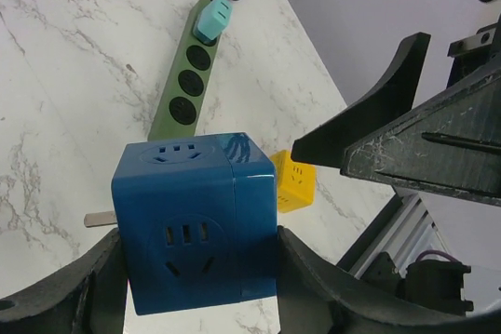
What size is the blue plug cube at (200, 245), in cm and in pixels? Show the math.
True size ≈ 7.1 cm
Edge pixels: (188, 138), (207, 305)
Size in the image = √((207 − 188)² + (305 − 138)²) = 168 px
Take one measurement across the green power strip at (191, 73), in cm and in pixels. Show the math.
True size ≈ 5.0 cm
Edge pixels: (171, 67), (208, 79)
Size in the image = √((208 − 171)² + (79 − 67)²) = 39 px
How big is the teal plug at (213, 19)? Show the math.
True size ≈ 5.8 cm
Edge pixels: (197, 37), (229, 2)
Size in the image = √((229 − 197)² + (37 − 2)²) = 47 px
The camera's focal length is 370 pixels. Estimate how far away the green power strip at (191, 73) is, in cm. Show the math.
Depth = focal length × true size / size in the image = 370 × 5.0 / 39 = 47.4 cm
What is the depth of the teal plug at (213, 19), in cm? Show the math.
Depth = focal length × true size / size in the image = 370 × 5.8 / 47 = 45.7 cm
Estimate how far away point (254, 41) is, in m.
0.602
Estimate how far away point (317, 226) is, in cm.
56.2
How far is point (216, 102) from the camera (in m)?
0.516
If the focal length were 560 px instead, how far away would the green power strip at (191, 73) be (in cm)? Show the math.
Depth = focal length × true size / size in the image = 560 × 5.0 / 39 = 71.8 cm
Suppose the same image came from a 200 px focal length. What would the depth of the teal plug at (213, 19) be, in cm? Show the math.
Depth = focal length × true size / size in the image = 200 × 5.8 / 47 = 24.7 cm
